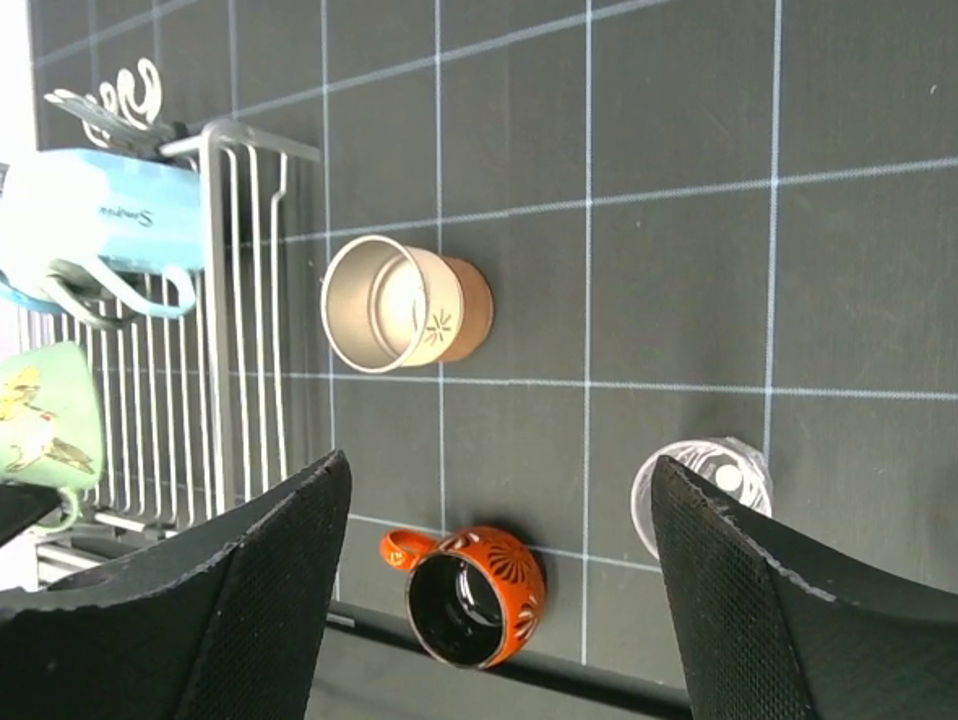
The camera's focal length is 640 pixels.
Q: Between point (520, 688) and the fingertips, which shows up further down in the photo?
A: point (520, 688)
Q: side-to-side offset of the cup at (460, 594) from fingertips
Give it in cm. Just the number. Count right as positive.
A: -3.0
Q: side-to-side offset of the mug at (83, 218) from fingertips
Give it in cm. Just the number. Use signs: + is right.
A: -27.3
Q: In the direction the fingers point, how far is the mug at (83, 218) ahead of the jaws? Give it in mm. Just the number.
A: 261
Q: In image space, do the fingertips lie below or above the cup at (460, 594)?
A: above
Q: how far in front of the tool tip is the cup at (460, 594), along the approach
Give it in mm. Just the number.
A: 82
